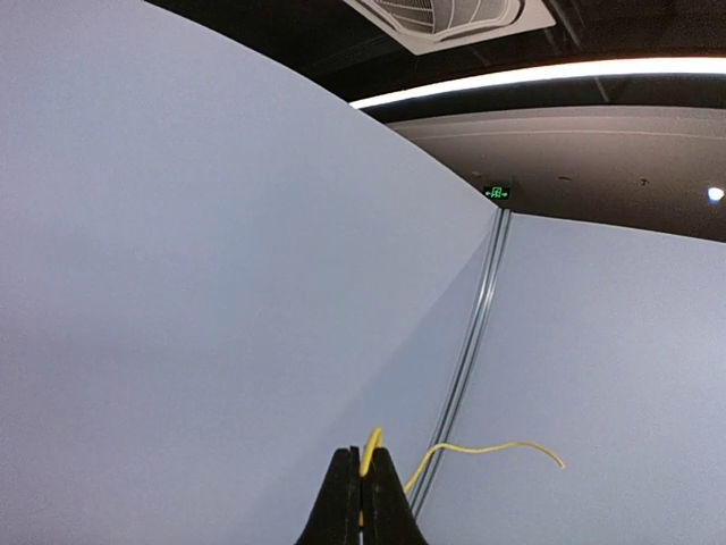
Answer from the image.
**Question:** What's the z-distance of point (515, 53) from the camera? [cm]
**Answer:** 210.3 cm

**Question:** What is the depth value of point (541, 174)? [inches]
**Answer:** 117.2 in

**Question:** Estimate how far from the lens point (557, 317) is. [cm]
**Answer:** 76.4 cm

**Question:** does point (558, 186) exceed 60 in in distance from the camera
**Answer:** yes

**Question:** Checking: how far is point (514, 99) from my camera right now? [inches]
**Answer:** 92.5 in

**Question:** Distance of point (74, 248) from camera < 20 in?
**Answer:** yes

